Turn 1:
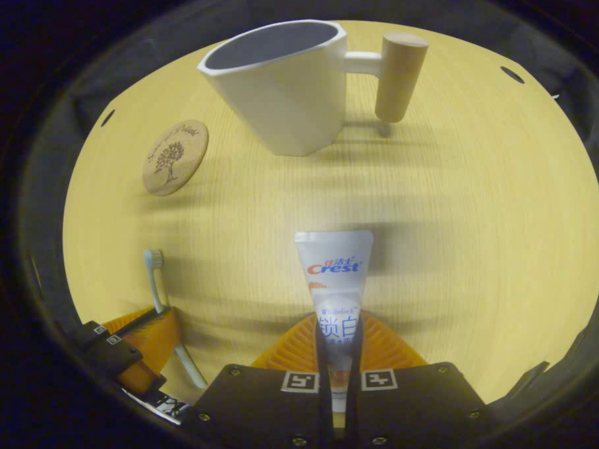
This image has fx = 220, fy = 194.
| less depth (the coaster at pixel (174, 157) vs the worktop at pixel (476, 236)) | The worktop. |
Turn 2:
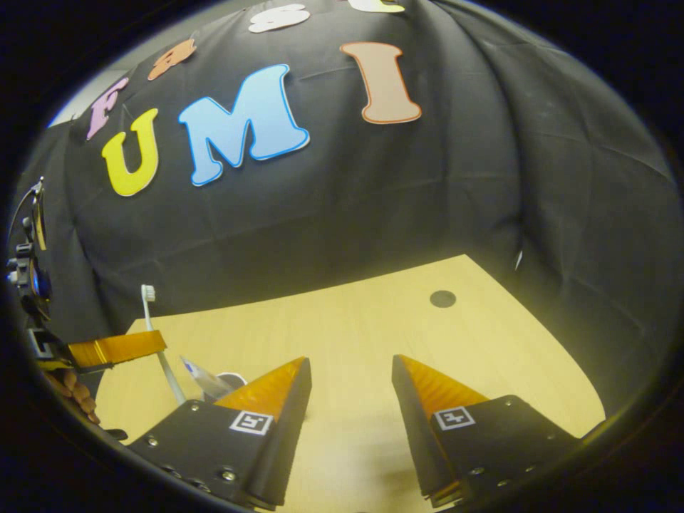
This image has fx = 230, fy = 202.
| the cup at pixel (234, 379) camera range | 25.7 centimeters. |
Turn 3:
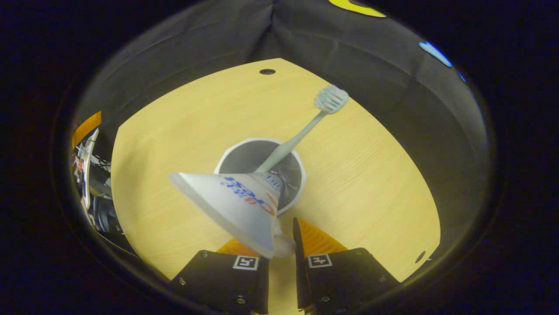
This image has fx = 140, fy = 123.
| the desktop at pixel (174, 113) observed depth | 36.5 centimeters. |
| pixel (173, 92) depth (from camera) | 44.2 centimeters. |
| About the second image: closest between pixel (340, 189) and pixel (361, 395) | Pixel (361, 395). |
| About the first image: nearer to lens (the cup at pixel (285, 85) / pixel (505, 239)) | The cup at pixel (285, 85). |
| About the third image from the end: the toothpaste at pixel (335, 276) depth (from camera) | 11.4 centimeters. |
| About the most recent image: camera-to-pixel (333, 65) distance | 40.2 centimeters. |
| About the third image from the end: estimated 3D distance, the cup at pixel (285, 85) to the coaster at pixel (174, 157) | 14.9 centimeters. |
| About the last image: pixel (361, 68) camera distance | 31.5 centimeters. |
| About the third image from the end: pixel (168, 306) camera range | 15.6 centimeters. |
